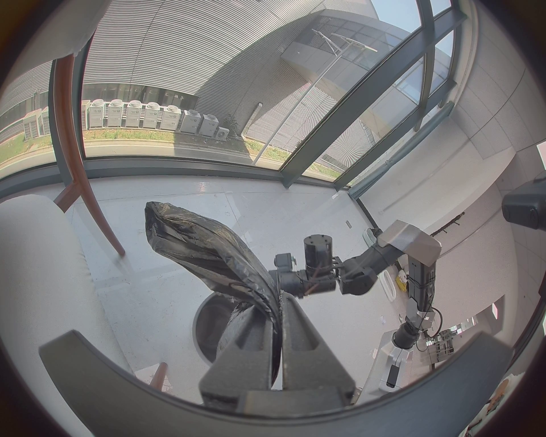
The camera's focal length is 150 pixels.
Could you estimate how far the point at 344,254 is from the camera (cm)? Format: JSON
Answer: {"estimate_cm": 138.3}
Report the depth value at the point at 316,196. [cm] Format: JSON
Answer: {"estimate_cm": 177.1}
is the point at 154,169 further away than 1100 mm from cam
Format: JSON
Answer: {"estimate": false}
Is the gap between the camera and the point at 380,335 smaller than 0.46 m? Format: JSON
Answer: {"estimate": false}
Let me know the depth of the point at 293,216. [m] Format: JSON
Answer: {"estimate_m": 1.194}
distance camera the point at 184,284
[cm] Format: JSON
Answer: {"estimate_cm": 49.2}
